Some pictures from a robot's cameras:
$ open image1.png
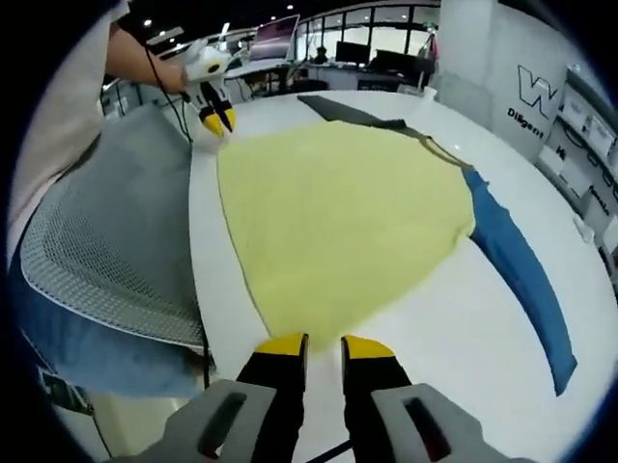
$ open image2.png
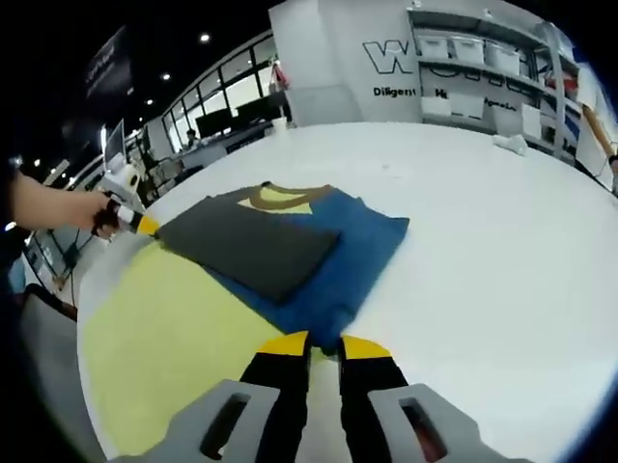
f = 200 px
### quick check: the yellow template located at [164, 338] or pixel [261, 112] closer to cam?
The yellow template located at [164, 338].

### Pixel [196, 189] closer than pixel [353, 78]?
Yes.

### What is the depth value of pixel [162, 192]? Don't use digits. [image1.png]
Twenty-three centimetres.

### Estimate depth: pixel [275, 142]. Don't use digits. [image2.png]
Seventy-two centimetres.

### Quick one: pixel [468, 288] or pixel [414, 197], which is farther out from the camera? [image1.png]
Pixel [414, 197].

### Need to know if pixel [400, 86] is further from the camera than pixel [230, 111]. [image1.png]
Yes.

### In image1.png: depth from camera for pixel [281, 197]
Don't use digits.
Twenty-four centimetres.

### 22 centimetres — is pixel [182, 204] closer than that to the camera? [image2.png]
No.

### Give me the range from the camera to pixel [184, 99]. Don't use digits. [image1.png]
Twenty-five centimetres.

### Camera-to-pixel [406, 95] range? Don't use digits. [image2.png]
One hundred seventy-four centimetres.

